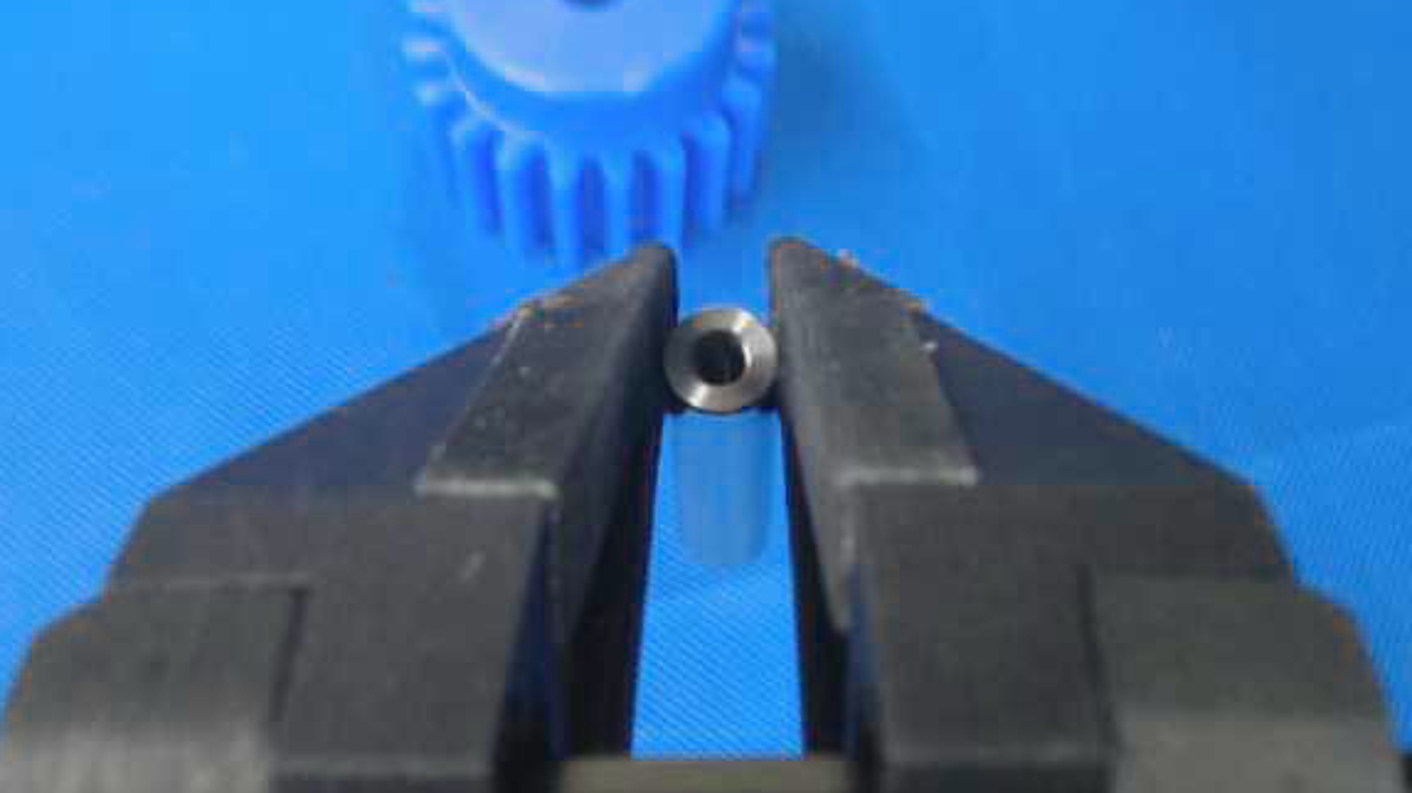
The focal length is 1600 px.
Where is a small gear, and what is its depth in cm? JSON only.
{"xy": [590, 48], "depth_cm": 25.7}
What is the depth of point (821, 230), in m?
0.29
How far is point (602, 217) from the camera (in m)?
0.28
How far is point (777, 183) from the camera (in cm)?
29.6
